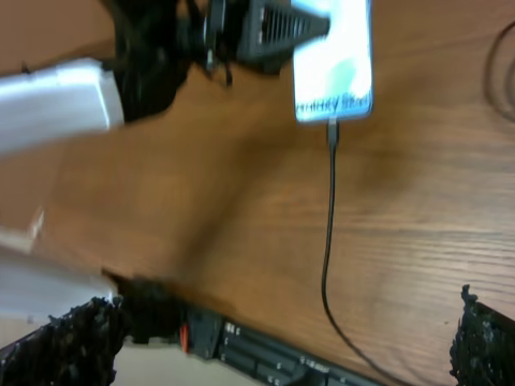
Along the tool's pointing axis, how far past the tip is the phone at (x=333, y=59)? Give it in cm. Number only. 26.5
How far across, left or right, is the phone at (x=333, y=59) from the jaws? Give it in cm. Number only. Use signs: + is left. -3.5
Find the gripper-frame vertical offset from the pointing axis to the phone at (x=333, y=59). Give it in cm. Number only. Use signs: + is down. -4.9
